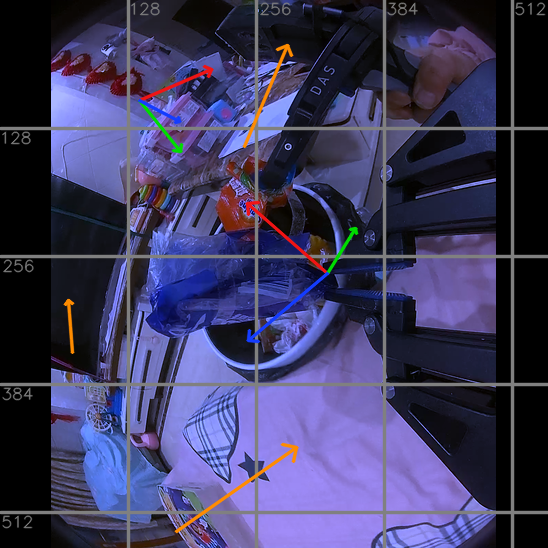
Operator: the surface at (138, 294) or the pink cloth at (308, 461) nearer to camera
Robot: The pink cloth at (308, 461), it seems.
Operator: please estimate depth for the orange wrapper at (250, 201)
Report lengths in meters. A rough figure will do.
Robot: Approximately 0.15m.
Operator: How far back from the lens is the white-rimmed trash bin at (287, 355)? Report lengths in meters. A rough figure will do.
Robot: About 0.16m.
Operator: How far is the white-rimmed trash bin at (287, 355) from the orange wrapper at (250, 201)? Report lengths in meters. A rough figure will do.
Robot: 0.12m or so.
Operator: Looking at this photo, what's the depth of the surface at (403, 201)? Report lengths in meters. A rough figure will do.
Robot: About 0.06m from the camera.
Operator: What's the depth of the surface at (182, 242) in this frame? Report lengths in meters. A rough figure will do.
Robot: 0.09m or so.
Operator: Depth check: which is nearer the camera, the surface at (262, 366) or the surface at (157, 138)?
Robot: Pretty sure it's the surface at (262, 366).
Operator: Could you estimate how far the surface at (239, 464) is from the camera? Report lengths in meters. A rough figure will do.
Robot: Looks like 0.19m.
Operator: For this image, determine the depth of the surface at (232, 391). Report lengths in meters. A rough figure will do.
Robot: I'd say 0.23m.
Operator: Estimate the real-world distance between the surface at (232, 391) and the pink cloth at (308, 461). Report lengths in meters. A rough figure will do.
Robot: Looks like 0.12m.
